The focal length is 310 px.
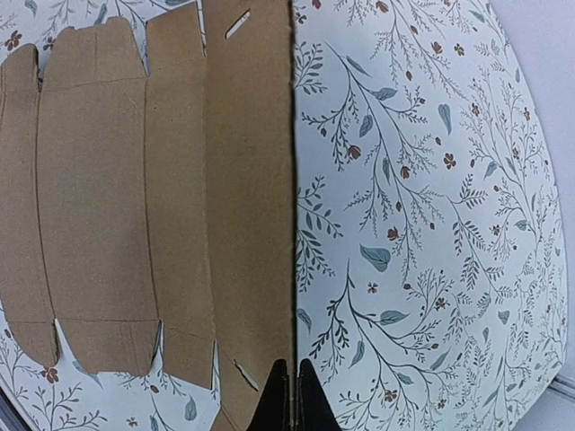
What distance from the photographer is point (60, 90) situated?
170mm

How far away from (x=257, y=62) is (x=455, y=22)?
0.308 meters

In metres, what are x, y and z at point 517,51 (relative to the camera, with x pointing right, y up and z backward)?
(0.330, 0.235, -0.314)

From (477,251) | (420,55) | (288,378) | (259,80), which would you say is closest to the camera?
(288,378)

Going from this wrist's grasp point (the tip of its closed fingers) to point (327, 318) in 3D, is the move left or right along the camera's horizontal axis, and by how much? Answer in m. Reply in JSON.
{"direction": "right", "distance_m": 0.030}

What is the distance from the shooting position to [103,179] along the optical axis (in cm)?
18.5

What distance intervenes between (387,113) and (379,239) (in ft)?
0.364

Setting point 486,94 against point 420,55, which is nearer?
point 420,55

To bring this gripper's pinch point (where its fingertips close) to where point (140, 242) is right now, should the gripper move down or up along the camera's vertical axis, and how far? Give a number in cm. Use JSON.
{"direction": "up", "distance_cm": 3.3}

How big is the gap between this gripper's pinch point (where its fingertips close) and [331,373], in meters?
0.175

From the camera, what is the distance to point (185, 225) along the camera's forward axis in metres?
0.202

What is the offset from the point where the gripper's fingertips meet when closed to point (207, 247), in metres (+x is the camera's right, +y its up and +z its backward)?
(-0.057, 0.030, -0.112)

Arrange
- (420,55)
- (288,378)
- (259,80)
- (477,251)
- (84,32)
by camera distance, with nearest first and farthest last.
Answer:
(288,378) < (259,80) < (84,32) < (420,55) < (477,251)

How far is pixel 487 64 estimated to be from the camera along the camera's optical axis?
29.6 centimetres

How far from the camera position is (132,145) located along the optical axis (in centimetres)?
19.0

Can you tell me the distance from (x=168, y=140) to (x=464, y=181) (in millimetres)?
278

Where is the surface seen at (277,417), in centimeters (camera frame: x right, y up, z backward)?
(-0.3, -4.8, -6.2)

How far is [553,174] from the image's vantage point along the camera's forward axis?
34.0cm

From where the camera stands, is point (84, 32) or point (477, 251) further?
point (477, 251)

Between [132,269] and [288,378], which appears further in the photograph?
[132,269]

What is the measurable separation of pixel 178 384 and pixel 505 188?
1.292 ft

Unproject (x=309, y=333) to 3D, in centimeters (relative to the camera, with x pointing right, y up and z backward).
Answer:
(1.7, -9.7, -23.6)

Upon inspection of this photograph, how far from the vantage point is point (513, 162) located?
30.6cm

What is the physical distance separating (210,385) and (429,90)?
335mm

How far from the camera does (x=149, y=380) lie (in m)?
0.200

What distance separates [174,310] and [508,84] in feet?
1.495

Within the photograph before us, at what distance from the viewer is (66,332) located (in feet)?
0.590
